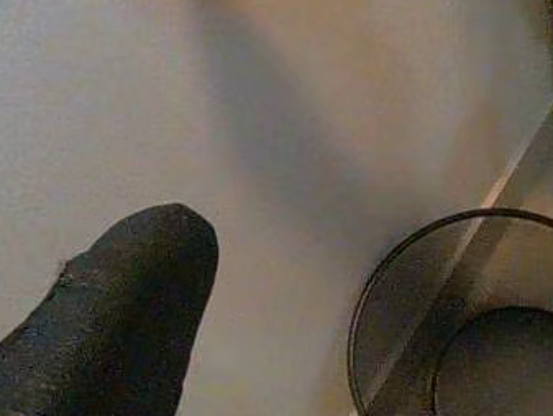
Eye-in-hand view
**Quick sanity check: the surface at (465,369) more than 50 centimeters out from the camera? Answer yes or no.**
yes

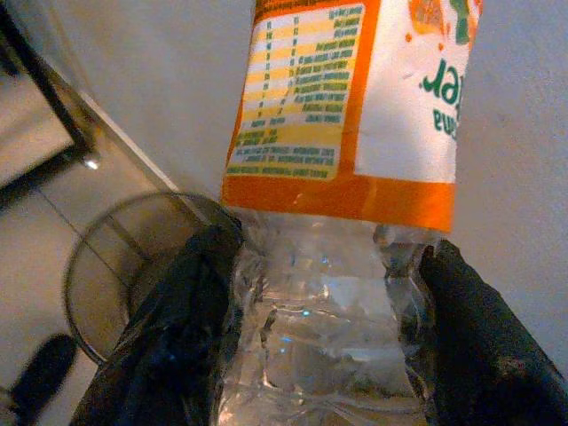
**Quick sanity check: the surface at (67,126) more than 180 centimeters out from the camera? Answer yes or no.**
no

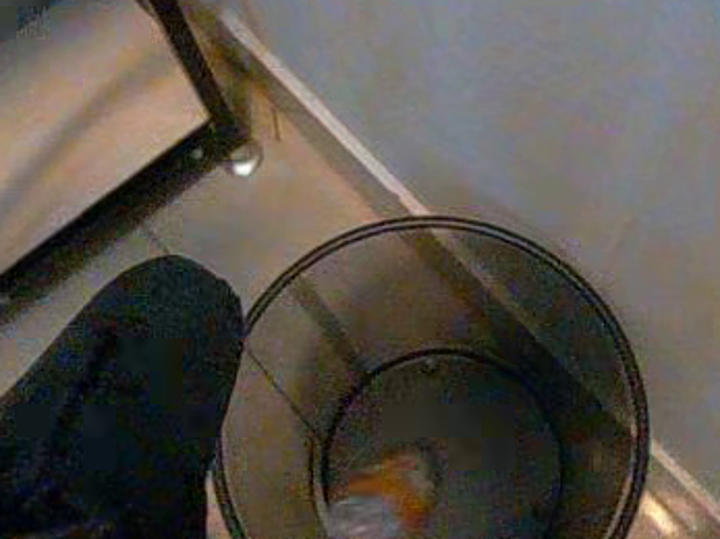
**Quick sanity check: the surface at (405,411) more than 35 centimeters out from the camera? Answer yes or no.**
yes

